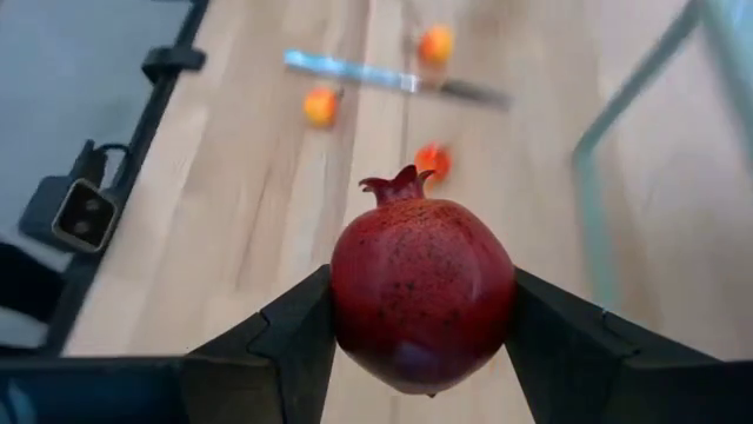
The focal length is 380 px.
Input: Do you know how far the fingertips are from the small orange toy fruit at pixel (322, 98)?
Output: The fingertips are 27 cm from the small orange toy fruit at pixel (322, 98).
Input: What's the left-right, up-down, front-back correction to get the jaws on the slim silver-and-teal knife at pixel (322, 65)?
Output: 7 cm to the left, 6 cm up and 31 cm forward, gripper frame.
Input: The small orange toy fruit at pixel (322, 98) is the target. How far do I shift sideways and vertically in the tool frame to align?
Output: The in-plane displacement from the gripper axis to the small orange toy fruit at pixel (322, 98) amounts to 6 cm to the left and 3 cm up.
